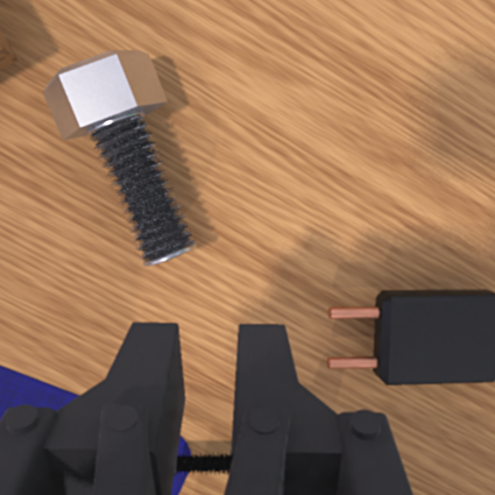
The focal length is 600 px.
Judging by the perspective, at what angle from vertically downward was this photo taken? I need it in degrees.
9
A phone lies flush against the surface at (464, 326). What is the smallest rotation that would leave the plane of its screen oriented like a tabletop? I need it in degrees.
0
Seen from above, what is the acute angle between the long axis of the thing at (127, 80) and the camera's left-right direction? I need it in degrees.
69
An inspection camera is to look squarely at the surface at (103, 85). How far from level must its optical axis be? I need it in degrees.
90
